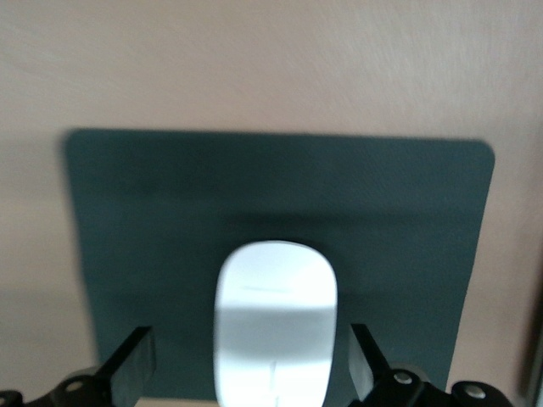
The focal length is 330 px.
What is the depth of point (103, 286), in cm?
18.0
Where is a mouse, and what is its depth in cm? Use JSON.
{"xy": [276, 296], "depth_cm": 16.3}
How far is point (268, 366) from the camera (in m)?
0.173
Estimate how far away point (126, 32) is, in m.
0.140
